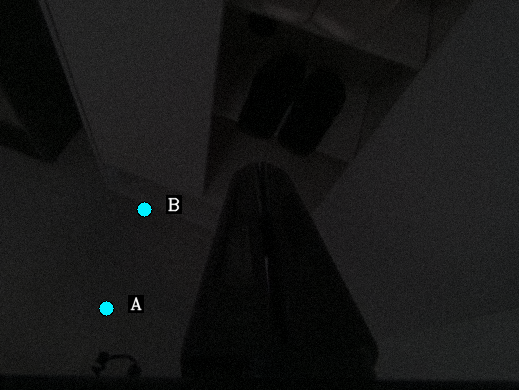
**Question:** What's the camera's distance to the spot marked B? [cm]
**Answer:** 101.1 centimeters

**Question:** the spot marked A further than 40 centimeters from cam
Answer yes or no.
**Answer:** yes

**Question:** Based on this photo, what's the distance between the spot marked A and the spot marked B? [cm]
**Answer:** 28.5 centimeters

